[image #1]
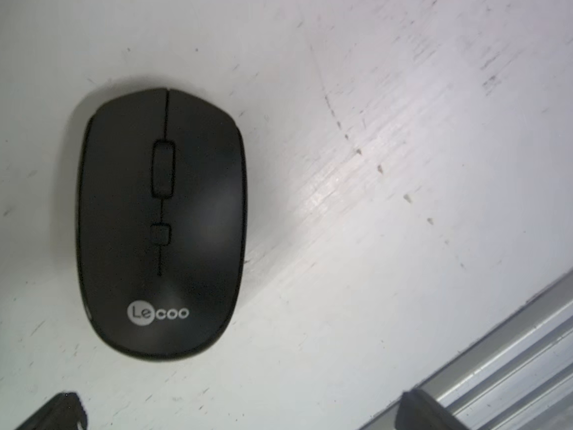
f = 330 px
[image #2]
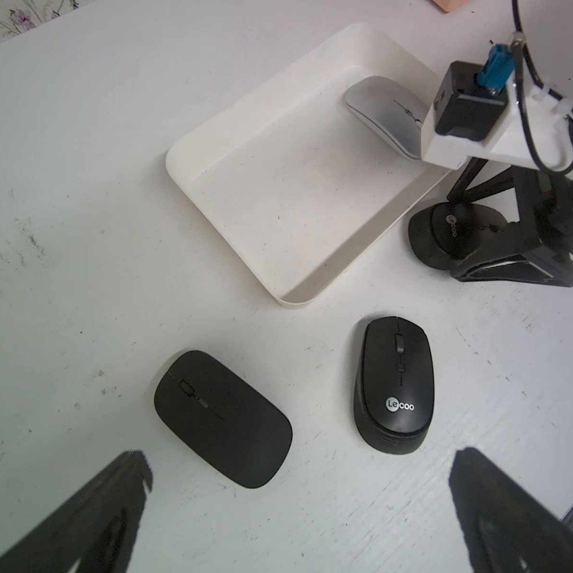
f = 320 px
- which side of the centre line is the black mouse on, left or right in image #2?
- Right
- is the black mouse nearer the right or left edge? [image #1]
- Left
